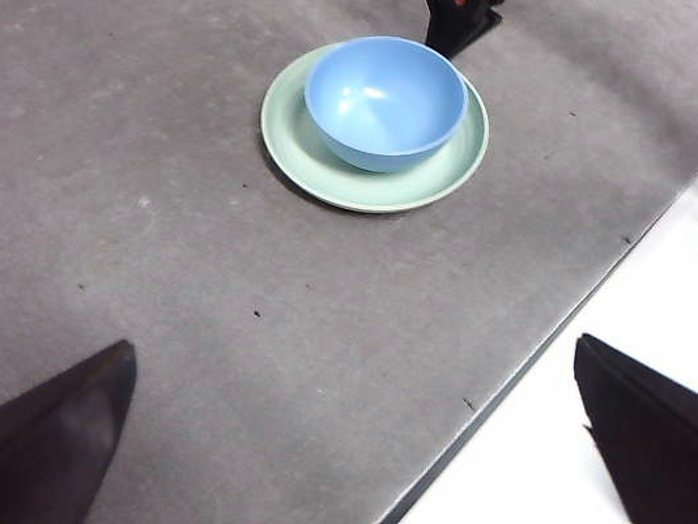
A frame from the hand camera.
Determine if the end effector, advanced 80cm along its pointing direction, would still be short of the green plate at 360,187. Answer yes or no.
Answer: no
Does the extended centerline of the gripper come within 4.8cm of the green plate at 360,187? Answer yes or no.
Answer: no
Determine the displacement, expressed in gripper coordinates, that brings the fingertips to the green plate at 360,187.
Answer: right 0.1cm; down 8.6cm; forward 37.2cm
